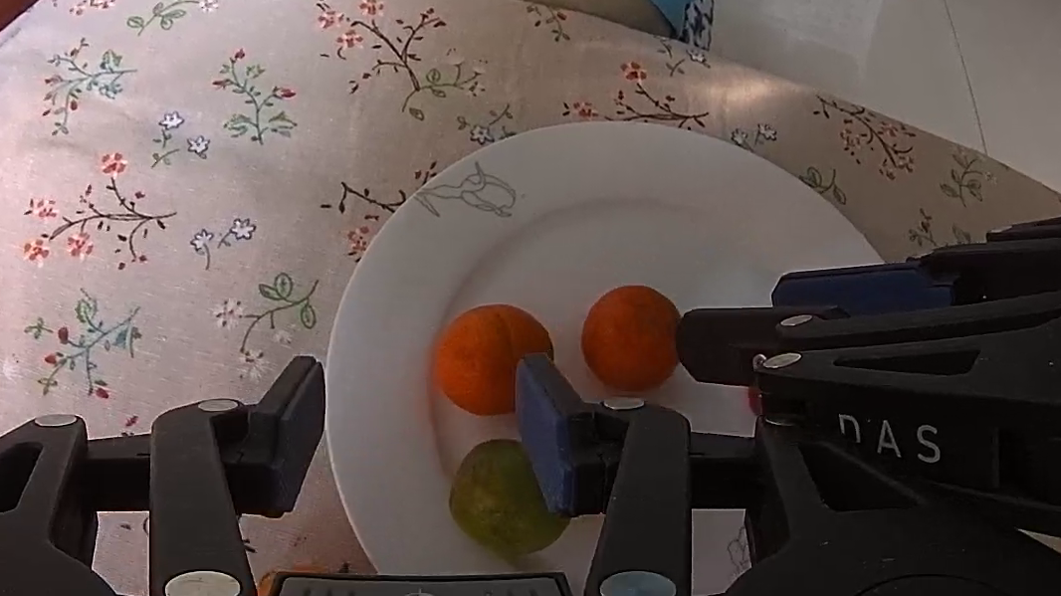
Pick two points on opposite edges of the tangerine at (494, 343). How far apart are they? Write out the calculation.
True span: about 3.2 cm
Endpoints: (456, 404), (518, 308)
Span in pixels = sqrt((518 - 456)^2 + (404 - 308)^2) = 114 px
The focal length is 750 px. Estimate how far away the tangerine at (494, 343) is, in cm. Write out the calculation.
Distance from the camera = focal length * true span / span in pixels = 750 * 3.2 / 114 = 21.1 cm
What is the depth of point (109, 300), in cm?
23.6
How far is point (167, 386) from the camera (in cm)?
21.9
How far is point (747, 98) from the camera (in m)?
0.297
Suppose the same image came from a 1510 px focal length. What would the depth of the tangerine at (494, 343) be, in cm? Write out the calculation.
Distance from the camera = focal length * true span / span in pixels = 1510 * 3.2 / 114 = 42.4 cm
